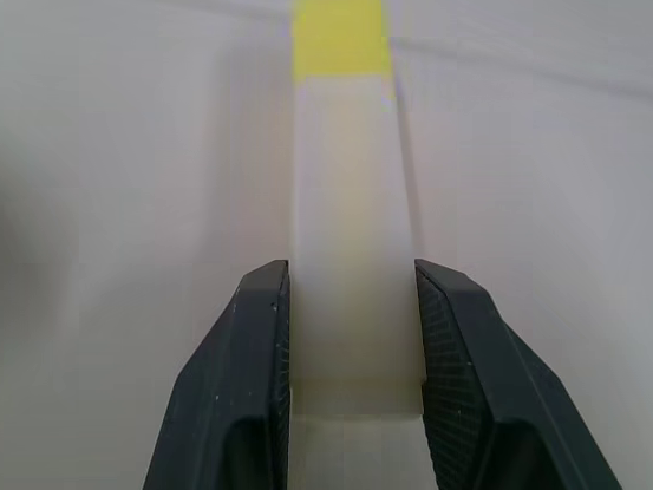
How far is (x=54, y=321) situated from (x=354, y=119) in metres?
0.079

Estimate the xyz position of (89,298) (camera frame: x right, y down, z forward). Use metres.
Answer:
(-0.054, 0.012, 0.104)

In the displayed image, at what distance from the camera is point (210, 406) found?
59 mm

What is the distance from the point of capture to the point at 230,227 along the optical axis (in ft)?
0.393

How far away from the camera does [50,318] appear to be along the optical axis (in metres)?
0.100

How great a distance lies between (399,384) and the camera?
7.9 cm

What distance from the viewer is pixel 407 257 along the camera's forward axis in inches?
3.48

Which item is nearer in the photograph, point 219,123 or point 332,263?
point 332,263

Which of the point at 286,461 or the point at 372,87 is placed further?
the point at 372,87

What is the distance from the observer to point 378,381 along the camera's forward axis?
0.260 feet

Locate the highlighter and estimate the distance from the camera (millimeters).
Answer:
(345, 196), 94 millimeters

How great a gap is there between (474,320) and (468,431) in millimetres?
15

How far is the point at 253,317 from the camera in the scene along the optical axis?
0.225 ft

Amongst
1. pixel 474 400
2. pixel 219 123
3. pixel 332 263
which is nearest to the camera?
pixel 474 400

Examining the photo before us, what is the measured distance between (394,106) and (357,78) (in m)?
0.011

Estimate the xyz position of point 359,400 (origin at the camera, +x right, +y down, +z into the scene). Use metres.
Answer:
(0.005, 0.026, 0.079)

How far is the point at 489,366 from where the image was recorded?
0.209 feet
